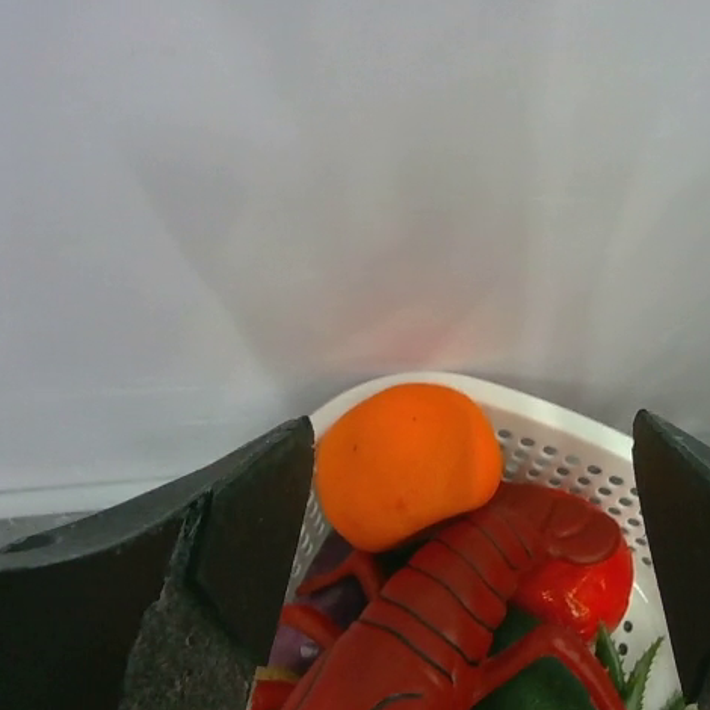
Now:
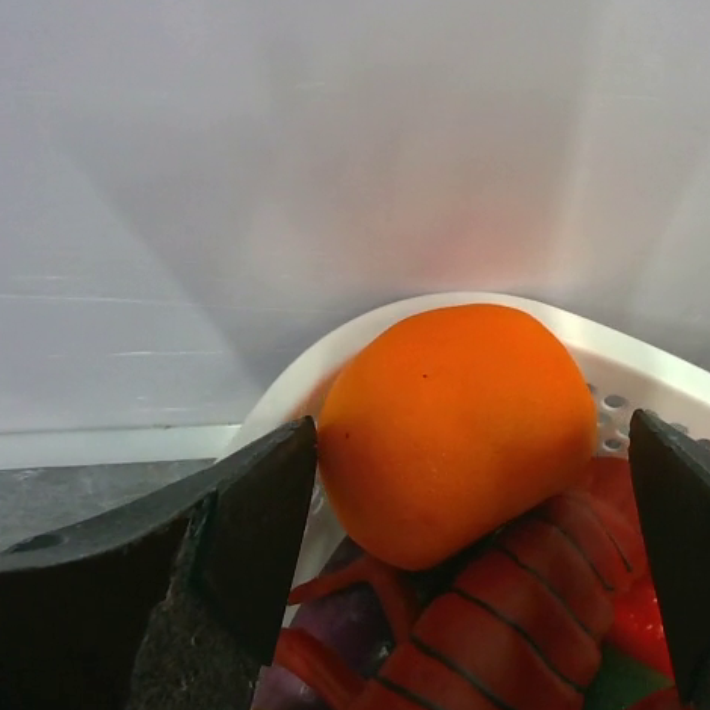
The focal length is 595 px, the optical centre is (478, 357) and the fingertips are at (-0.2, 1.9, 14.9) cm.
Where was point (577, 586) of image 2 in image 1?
[491, 565]
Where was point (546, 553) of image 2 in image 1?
[469, 543]
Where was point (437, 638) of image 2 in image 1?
[398, 595]
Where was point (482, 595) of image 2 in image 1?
[427, 569]
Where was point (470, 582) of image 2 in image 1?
[419, 561]
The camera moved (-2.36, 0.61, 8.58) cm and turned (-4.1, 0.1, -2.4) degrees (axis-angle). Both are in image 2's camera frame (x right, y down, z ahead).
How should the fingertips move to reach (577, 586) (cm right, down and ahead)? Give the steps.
In image 1: (491, 565)
Lens distortion: small
Corrected for the turn = (491, 565) rotated by (4.1, -0.1, 2.4) degrees = (482, 519)
Parallax in x = 482 - 577 = -95 px
Pixels from centre = 482 - 478 = 4 px
Depth = (focal length · move right - pixels from centre · move ahead) / parallax = (595 · (-2.36) - 4 · 8.58) / (-95) = (-1404.2 - 34.32) / (-95) = -1438.52 / (-95) = 15.1 cm
Right of the camera = (x - centre x) · depth / focal length = (577 - 478) · 15.1 / 595 = 2.5 cm
Down from the camera = (y - centre y) · depth / focal length = (586 - 357) · 15.1 / 595 = 5.8 cm
Offset = (right, down, depth) - fingertips = (2.5, 5.8, 15.1) - (-0.2, 1.9, 14.9) = (2.7, 3.9, 0.2) cm
If I closed now, would that point be between the fingertips? no
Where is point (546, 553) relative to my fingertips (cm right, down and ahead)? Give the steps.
In image 1: (469, 543)
Lens distortion: small
Corrected for the turn = (469, 543) rotated by (4.1, -0.1, 2.4) degrees = (461, 497)
Parallax in x = 461 - 546 = -85 px
Pixels from centre = 461 - 478 = -17 px
Depth = (focal length · move right - pixels from centre · move ahead) / parallax = (595 · (-2.36) - (-17) · 8.58) / (-85) = (-1404.2 - (-145.86)) / (-85) = -1258.34 / (-85) = 14.8 cm
Right of the camera = (x - centre x) · depth / focal length = (546 - 478) · 14.8 / 595 = 1.7 cm
Down from the camera = (y - centre y) · depth / focal length = (553 - 357) · 14.8 / 595 = 4.9 cm
Offset = (right, down, depth) - fingertips = (1.7, 4.9, 14.8) - (-0.2, 1.9, 14.9) = (1.9, 3.0, -0.1) cm
If I closed now, would that point be between the fingertips? maybe
